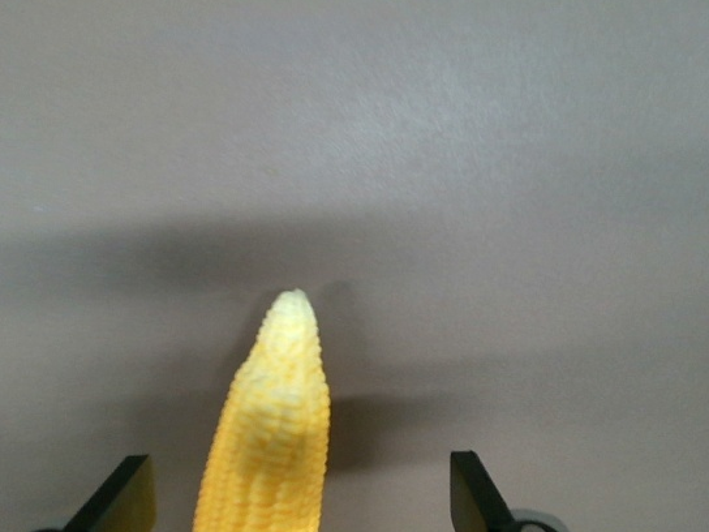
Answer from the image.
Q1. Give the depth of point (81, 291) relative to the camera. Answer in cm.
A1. 19.3

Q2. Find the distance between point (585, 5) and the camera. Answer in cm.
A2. 18.8

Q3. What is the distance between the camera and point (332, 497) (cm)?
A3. 21.3

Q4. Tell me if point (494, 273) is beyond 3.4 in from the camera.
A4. yep

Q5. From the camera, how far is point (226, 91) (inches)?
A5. 7.3

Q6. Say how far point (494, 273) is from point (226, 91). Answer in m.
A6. 0.124

